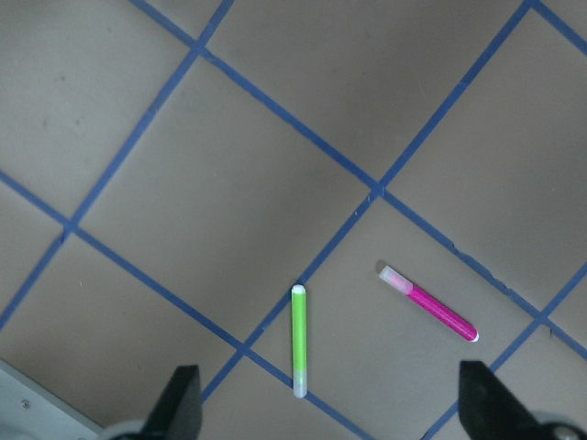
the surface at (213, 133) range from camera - 0.45 metres
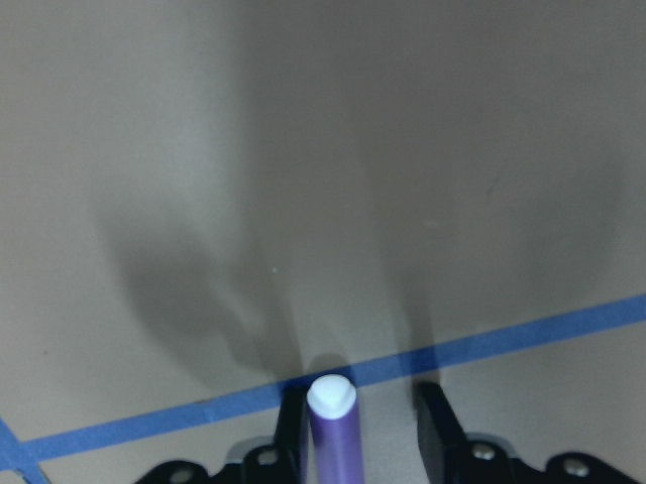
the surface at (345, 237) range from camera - 0.13 metres
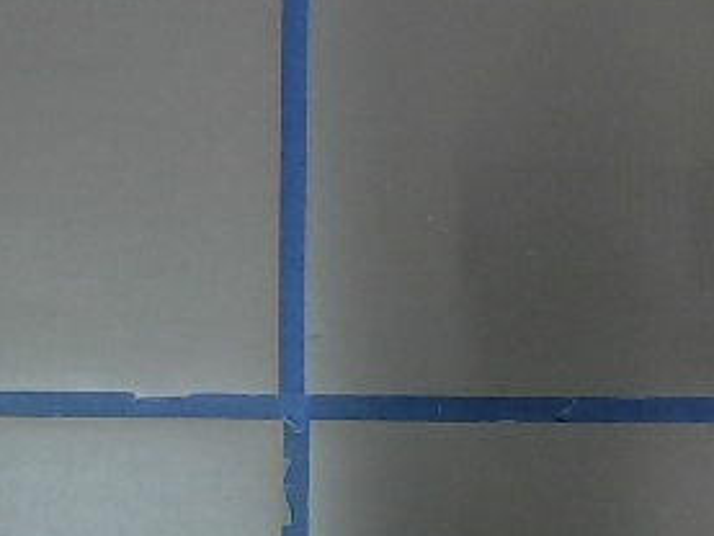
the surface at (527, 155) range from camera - 0.47 metres
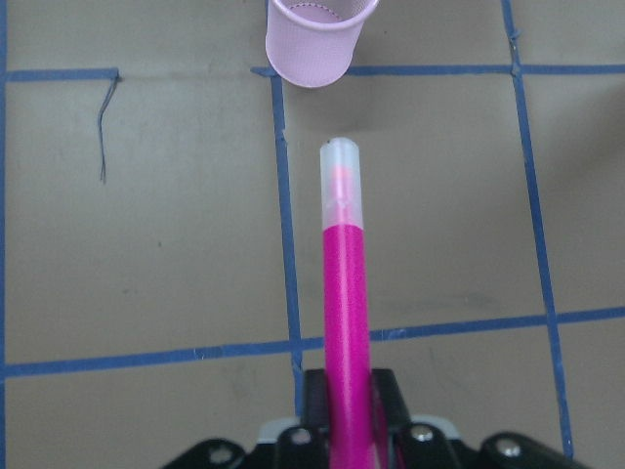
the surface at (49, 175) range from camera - 0.39 metres
